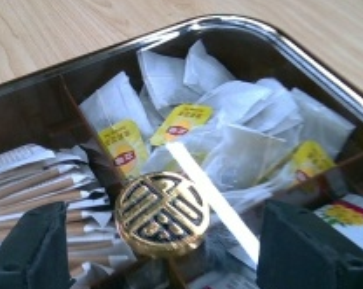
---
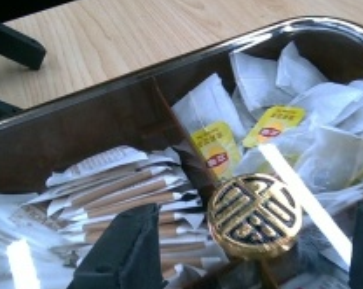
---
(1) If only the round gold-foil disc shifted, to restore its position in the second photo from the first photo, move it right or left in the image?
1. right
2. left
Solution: 1
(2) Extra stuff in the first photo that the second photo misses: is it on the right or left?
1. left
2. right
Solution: 2
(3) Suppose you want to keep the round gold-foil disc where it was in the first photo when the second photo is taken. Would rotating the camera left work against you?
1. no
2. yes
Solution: 2
